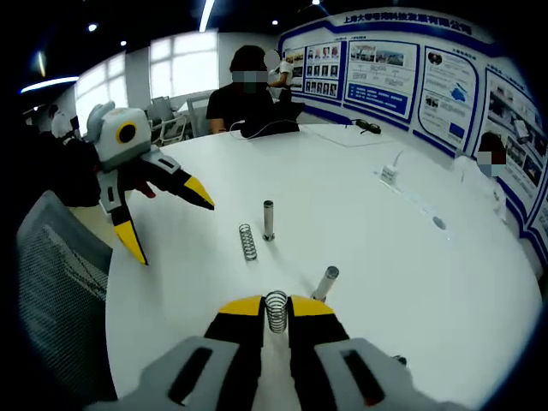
Compared with the spot at pixel (336,114), is the spot at pixel (127,221) closer to the camera? Reply YES or NO. Answer: YES
Please report the distance between the lens and the spot at pixel (360,183). Answer in mm. Answer: roughly 365 millimetres
What's the depth of the spot at pixel (264,196) in this frame (mm)? Answer: roughly 313 millimetres
Let me know the depth of the spot at pixel (205,102). Answer in mm. Answer: roughly 1004 millimetres
Please compute the straight-line distance between the spot at pixel (293,246) and the spot at pixel (205,102). Answer in mm. Answer: roughly 1225 millimetres
Could you estimate how far the spot at pixel (241,199) is from the camera (mm)? Answer: roughly 306 millimetres
What's the depth to the spot at pixel (293,246) (mm)? Answer: roughly 231 millimetres
